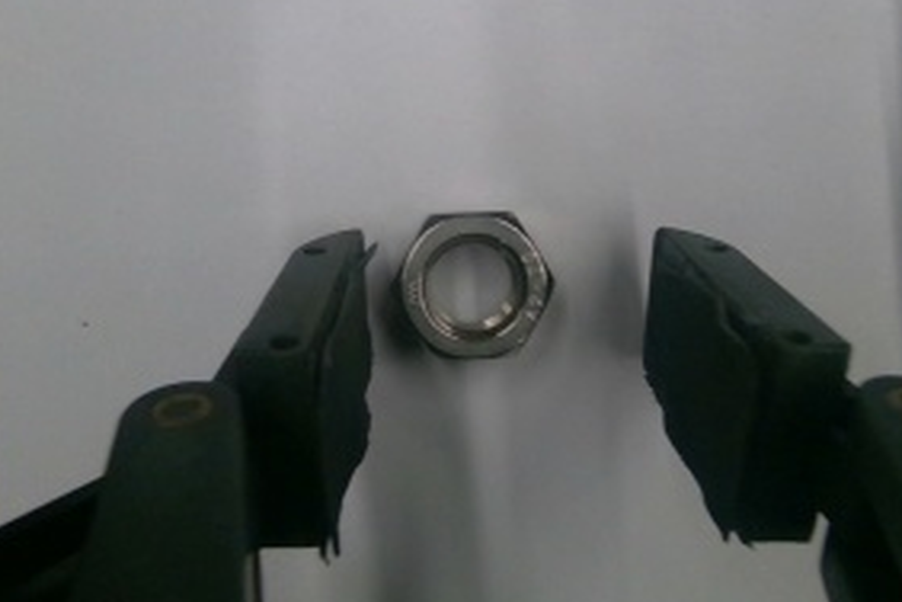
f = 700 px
The real width of the metal nut is roughly 2.2cm.
The distance between the lens and the metal nut is 9.9cm.
